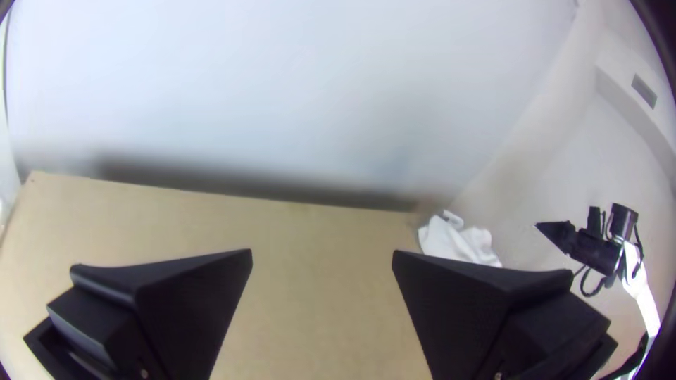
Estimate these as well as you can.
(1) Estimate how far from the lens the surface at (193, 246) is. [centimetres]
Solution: 32.2
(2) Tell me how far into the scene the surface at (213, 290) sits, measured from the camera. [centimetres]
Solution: 7.1
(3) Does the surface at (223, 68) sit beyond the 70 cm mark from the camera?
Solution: no
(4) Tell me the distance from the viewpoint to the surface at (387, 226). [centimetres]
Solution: 55.9
